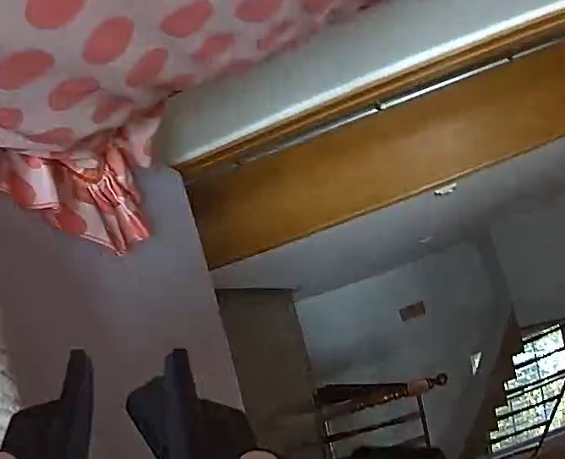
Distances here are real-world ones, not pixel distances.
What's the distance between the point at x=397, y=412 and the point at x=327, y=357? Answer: 79 cm
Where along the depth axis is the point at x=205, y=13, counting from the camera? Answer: 25 cm
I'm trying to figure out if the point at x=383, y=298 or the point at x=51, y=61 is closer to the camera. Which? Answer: the point at x=51, y=61
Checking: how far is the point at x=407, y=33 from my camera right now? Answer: 60 cm
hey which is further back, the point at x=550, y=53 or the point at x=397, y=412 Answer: the point at x=397, y=412
